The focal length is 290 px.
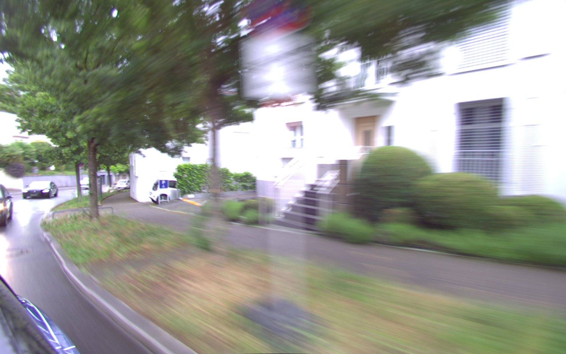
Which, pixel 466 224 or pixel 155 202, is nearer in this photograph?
pixel 466 224

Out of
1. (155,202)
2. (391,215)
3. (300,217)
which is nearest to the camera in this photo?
(391,215)

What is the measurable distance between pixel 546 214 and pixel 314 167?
557 cm

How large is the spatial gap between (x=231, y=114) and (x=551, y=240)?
5422 millimetres

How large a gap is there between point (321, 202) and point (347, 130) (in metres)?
3.21

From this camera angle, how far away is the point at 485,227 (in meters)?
4.97

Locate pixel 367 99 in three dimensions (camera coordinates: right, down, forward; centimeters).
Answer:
(129, -108, 428)

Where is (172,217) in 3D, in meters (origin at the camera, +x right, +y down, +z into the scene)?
(-3.85, 1.47, 10.71)

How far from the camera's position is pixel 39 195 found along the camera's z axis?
24.9 meters

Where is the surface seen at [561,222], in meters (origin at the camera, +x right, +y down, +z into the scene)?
(4.36, 0.70, 4.53)

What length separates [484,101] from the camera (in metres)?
7.32

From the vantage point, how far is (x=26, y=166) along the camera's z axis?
39452 millimetres

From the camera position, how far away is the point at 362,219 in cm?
648

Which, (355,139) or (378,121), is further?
(355,139)

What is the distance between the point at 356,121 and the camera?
32.9 feet

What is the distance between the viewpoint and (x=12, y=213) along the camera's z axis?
492 inches

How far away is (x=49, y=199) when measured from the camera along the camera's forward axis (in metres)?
25.0

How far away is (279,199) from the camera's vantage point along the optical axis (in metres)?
8.30

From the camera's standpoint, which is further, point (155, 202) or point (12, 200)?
point (155, 202)

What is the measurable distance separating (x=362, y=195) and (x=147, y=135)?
17.7 feet

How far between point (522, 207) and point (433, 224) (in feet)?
4.50

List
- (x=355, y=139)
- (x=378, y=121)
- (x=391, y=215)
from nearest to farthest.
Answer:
(x=391, y=215) → (x=378, y=121) → (x=355, y=139)

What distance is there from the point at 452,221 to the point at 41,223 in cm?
1319
